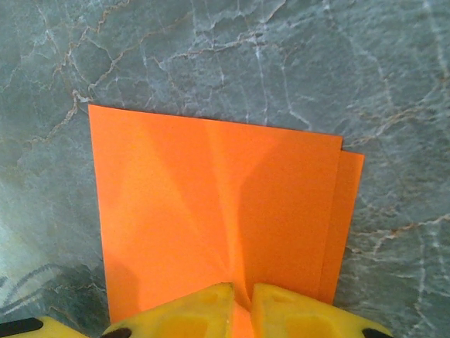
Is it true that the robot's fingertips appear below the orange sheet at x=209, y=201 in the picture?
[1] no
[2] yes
2
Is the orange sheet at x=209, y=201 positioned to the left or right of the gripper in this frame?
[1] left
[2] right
1
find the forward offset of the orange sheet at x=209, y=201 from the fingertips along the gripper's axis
0.012 m
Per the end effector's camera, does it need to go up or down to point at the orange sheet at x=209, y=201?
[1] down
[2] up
2
